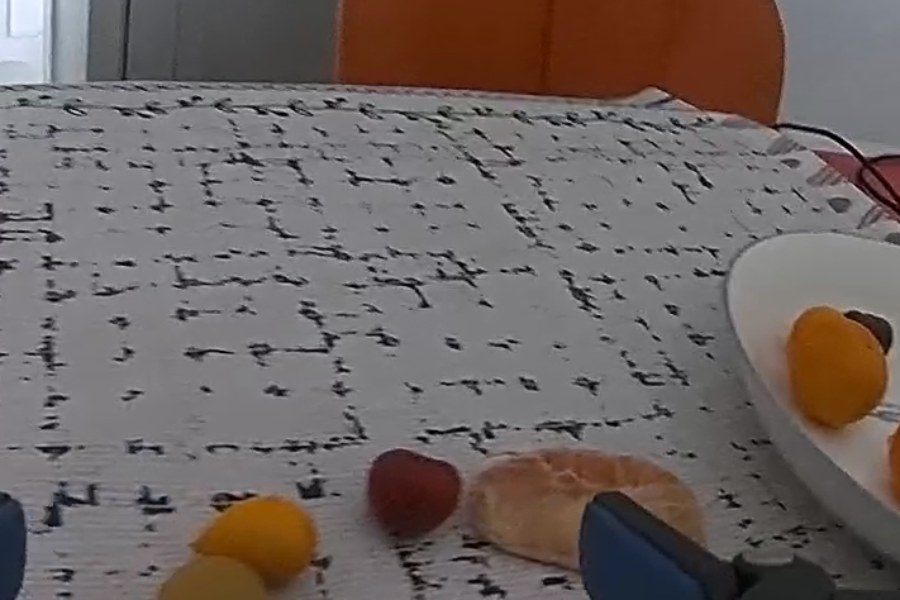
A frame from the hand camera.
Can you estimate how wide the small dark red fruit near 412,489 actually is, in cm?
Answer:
2.4 centimetres
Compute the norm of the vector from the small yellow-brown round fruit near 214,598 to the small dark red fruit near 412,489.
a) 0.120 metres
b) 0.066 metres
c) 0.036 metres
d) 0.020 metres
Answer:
b)
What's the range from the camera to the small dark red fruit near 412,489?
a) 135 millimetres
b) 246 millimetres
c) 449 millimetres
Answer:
b)
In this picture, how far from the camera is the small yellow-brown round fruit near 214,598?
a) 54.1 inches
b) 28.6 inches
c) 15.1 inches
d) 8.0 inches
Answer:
d)
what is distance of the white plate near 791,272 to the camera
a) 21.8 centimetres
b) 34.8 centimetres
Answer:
b)
